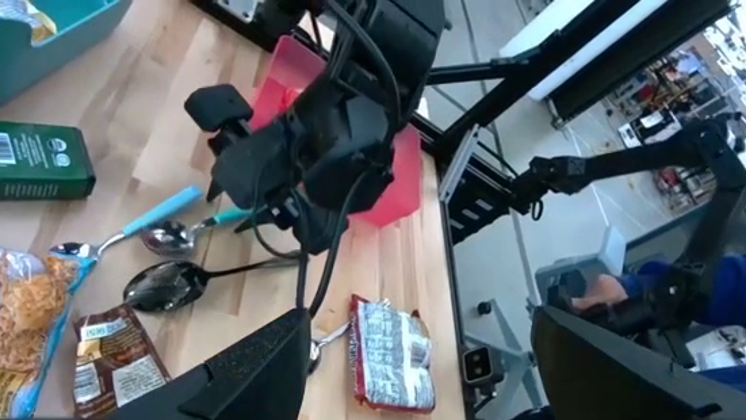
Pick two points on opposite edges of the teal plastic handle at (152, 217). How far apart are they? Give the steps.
Real span ≈ 8.4 cm
Endpoints: (125, 234), (199, 189)
Apparent span = sqrt((199 - 125)^2 + (234 - 189)^2) = 87 px
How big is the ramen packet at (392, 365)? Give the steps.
Real span ≈ 12.0 cm
Endpoints: (392, 306), (392, 409)
Apparent span = 409 - 306 = 103 px
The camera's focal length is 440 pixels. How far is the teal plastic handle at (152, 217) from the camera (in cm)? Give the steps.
Distance from the camera = focal length * real span / apparent span = 440 * 8.4 / 87 = 42.5 cm
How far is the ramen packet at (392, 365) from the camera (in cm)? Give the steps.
Distance from the camera = focal length * real span / apparent span = 440 * 12.0 / 103 = 51.3 cm
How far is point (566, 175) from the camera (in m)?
0.869
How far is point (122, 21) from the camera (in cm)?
50.9
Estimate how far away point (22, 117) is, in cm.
38.5
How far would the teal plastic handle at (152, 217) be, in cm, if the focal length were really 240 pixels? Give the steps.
Distance from the camera = focal length * real span / apparent span = 240 * 8.4 / 87 = 23.2 cm
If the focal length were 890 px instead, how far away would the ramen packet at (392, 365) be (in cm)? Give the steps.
Distance from the camera = focal length * real span / apparent span = 890 * 12.0 / 103 = 103.7 cm
